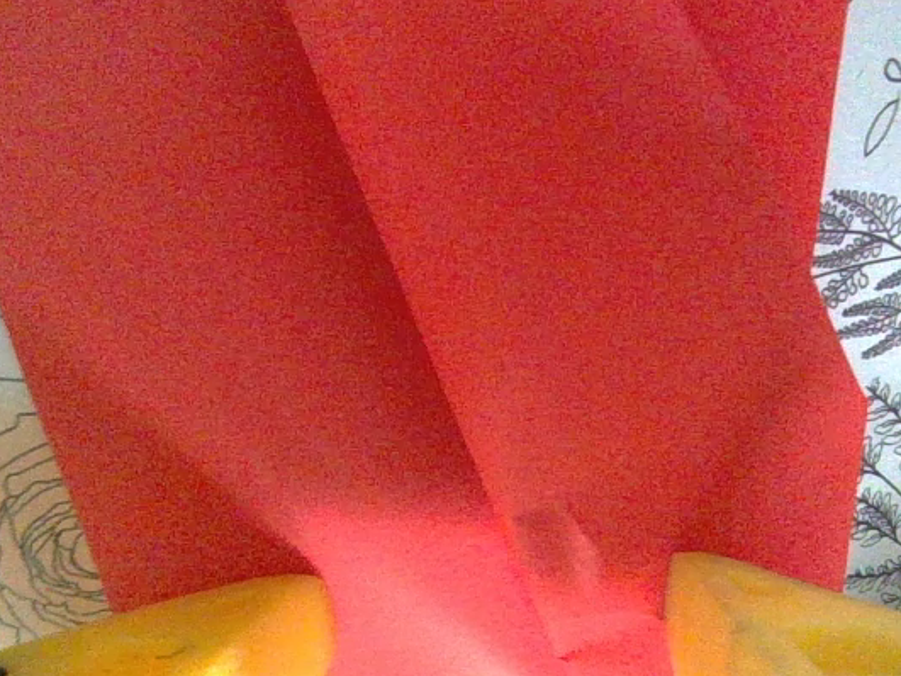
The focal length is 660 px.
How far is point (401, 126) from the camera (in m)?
0.072
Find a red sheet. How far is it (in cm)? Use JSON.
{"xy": [404, 291], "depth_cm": 7.8}
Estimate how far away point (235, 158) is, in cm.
6.8
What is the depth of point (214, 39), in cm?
6.4
